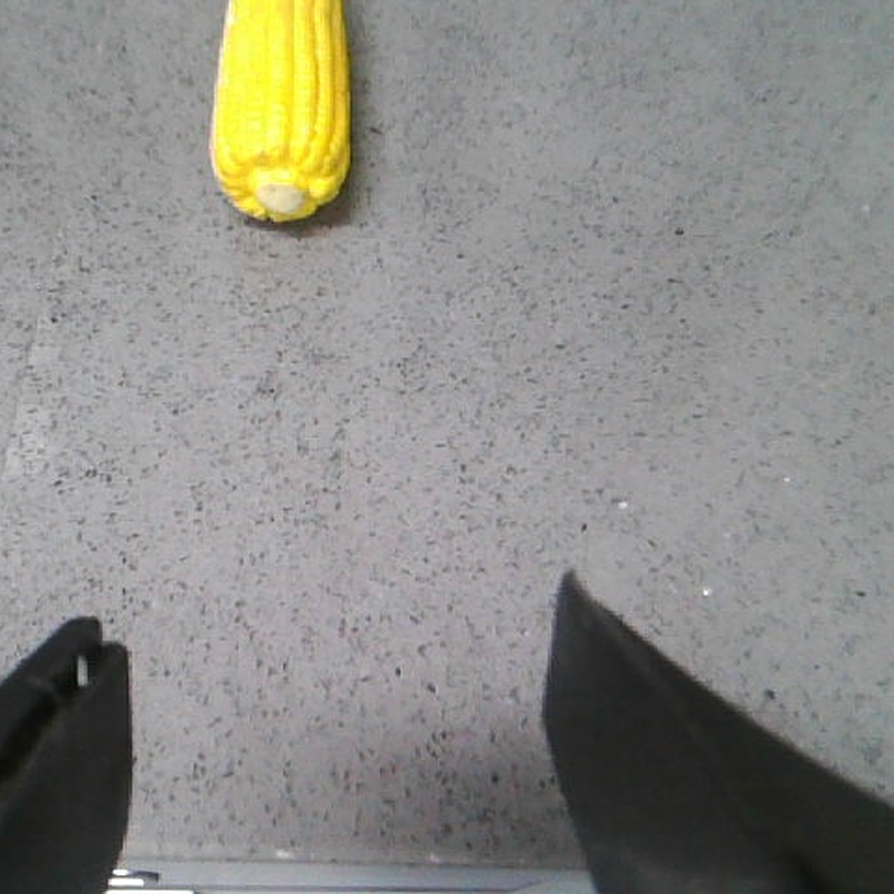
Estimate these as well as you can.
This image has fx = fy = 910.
Question: how far is the corn at 280,103 off the gripper line vertically in the hand cam
Answer: Just 2.5 in up.

Question: How far left or right should I steer the arm to line up with the corn at 280,103?
Answer: 0.7 in left.

Question: How far in front of the end effector tip, along its axis, is the corn at 280,103?
Answer: 9.8 in along the approach axis.

